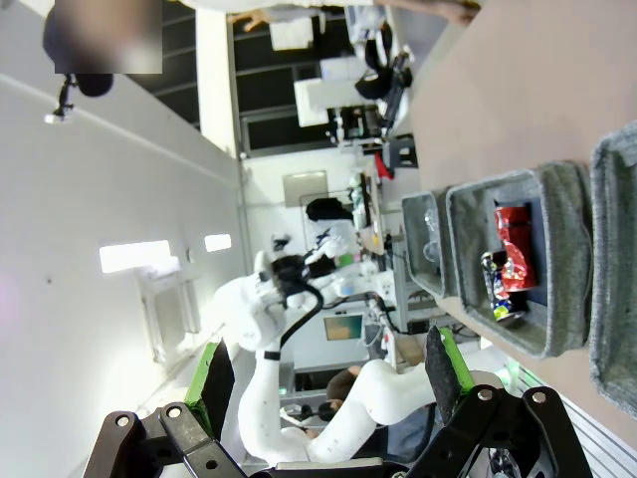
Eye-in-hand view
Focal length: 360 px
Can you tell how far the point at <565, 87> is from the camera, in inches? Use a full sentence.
The range from the camera to the point at <565, 87> is 13.0 in.
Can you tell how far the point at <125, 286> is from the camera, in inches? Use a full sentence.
The range from the camera to the point at <125, 286> is 92.7 in.
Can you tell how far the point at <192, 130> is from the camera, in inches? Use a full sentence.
The range from the camera to the point at <192, 130> is 164.8 in.
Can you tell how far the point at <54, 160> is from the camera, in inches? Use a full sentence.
The range from the camera to the point at <54, 160> is 67.0 in.
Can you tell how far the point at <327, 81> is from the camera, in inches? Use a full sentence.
The range from the camera to the point at <327, 81> is 178.2 in.
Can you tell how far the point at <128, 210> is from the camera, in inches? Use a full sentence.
The range from the camera to the point at <128, 210> is 100.2 in.
